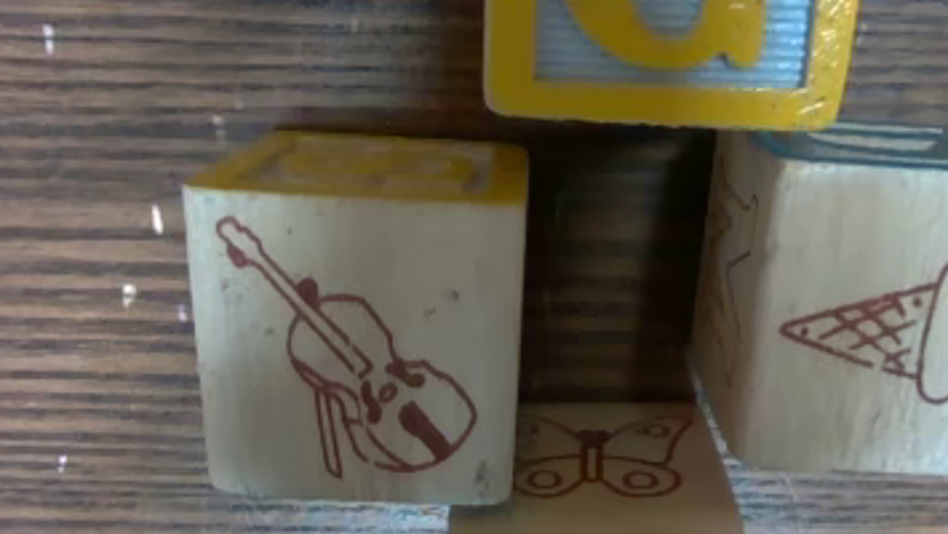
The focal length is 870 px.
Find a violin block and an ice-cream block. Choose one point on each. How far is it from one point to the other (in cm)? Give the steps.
Violin block: pixel (353, 230), depth ≈ 7.5 cm
Ice-cream block: pixel (898, 233), depth ≈ 7.6 cm
Difference across the image ≈ 4.8 cm
Depth difference = 7.6 - 7.5 = 0.1 cm
Distance = √(difference across the image² + depth difference²) = √(4.8² + 0.1²) = 4.8 cm
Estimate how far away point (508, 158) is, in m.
0.095
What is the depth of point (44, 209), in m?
0.105
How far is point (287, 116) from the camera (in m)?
0.101
